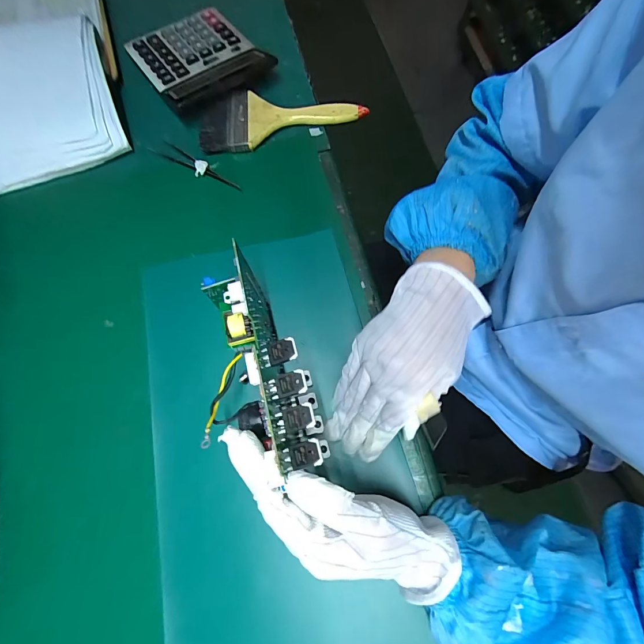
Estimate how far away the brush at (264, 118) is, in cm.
43.1
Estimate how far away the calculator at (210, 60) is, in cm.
45.7
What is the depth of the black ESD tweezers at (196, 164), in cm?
41.2
